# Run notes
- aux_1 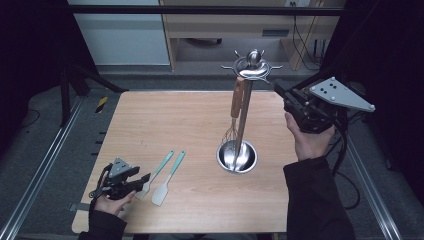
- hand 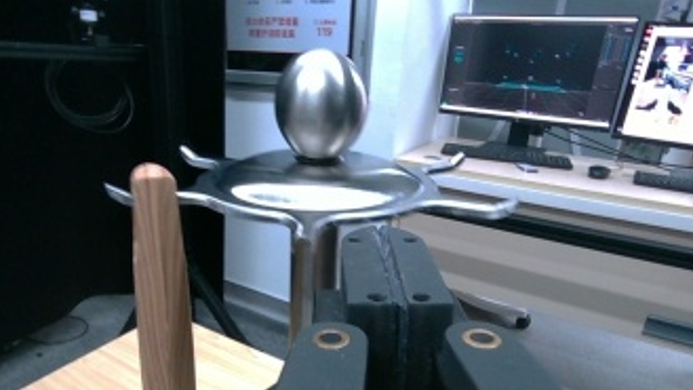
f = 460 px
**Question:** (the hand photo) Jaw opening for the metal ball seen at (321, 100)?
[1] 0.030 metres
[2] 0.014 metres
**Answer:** 1

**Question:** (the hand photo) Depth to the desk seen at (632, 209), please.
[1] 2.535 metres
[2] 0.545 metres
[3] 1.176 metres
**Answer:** 3

